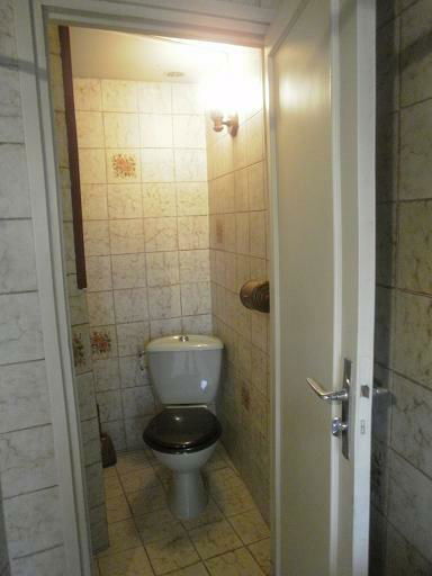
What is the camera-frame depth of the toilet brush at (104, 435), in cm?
251.0
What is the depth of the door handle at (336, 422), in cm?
98.8
